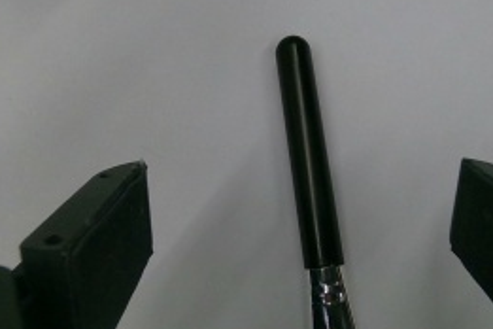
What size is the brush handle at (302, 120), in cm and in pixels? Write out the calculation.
Physical size ≈ 7.4 cm
Endpoints: (290, 36), (324, 266)
Apparent size = √((324 - 290)² + (266 - 36)²) = 232 px
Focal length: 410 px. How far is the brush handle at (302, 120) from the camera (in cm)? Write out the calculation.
Depth = focal length · physical size / apparent size = 410 · 7.4 / 232 = 13.1 cm
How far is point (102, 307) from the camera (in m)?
0.074
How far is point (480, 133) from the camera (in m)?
0.129
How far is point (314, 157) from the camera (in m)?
0.126
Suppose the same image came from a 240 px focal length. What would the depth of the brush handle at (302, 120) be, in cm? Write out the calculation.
Depth = focal length · physical size / apparent size = 240 · 7.4 / 232 = 7.7 cm
